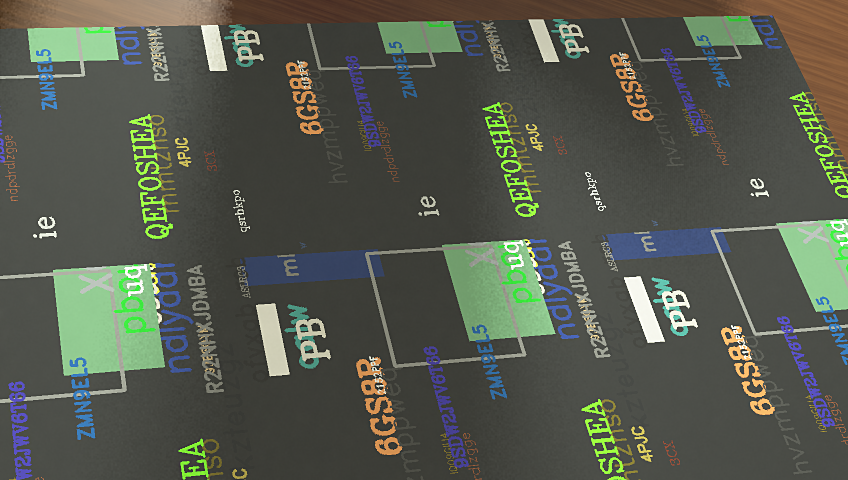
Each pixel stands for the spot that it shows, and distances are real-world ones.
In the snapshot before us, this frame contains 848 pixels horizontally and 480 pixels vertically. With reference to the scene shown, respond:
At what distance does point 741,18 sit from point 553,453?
0.553ft

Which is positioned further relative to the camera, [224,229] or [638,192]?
[638,192]

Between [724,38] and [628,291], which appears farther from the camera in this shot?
[724,38]

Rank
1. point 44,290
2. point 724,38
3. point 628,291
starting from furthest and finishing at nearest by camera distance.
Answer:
point 724,38 → point 628,291 → point 44,290

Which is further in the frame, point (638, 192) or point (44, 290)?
point (638, 192)

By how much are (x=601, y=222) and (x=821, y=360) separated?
64 millimetres

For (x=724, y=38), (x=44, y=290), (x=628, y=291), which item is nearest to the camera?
(x=44, y=290)

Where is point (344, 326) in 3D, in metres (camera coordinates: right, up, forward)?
(-0.018, -0.020, 0.346)

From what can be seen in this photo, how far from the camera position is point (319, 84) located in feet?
1.284

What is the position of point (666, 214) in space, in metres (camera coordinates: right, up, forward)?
(0.063, 0.007, 0.389)

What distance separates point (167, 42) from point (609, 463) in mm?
158

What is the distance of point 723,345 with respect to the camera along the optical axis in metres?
0.366

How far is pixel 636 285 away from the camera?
37.2cm

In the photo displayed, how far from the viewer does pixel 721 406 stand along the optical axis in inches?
13.96

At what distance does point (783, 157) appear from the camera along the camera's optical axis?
0.410m

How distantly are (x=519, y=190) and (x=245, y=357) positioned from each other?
8.9 centimetres

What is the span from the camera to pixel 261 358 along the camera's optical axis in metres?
0.336

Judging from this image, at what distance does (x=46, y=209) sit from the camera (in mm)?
349

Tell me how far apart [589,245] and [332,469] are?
0.095m

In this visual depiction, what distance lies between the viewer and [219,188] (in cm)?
36.3

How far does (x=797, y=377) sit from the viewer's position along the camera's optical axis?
0.365 m

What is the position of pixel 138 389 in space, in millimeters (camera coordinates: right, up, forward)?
(-62, -33, 325)
